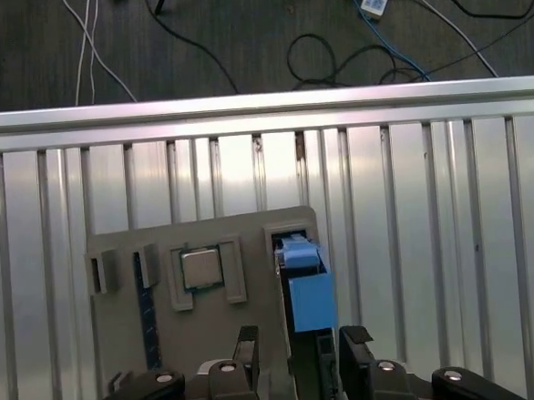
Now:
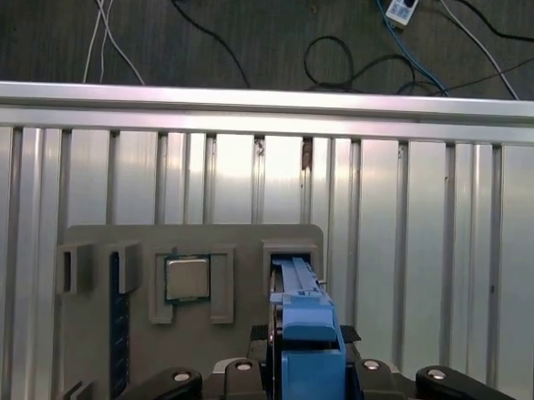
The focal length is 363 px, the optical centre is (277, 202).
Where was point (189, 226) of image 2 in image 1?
[198, 221]
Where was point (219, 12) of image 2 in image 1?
[200, 22]
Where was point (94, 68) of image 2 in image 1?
[85, 89]
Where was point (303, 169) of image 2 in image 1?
[298, 159]
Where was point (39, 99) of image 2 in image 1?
[57, 123]
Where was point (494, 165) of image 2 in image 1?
[466, 138]
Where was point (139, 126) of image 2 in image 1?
[148, 137]
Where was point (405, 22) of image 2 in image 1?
[379, 12]
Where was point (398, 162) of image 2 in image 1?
[382, 144]
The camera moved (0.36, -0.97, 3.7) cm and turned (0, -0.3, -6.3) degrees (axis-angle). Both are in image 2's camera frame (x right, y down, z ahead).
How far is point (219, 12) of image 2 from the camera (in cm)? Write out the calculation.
Match in image 1: (200, 22)
Lens distortion: small
With the camera's turn undone = (200, 22) rotated by (0, 0.3, 6.3) degrees = (222, 15)
Parallax in x = 222 - 219 = 3 px, too small to triangulate
Estimated depth: about 114.9 cm
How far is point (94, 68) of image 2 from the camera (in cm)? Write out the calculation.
Match in image 1: (85, 89)
Lens distortion: small
With the camera's turn undone = (85, 89) rotated by (0, 0.3, 6.3) degrees = (101, 69)
Parallax in x = 101 - 94 = 7 px, too small to triangulate
Estimated depth: about 115.1 cm
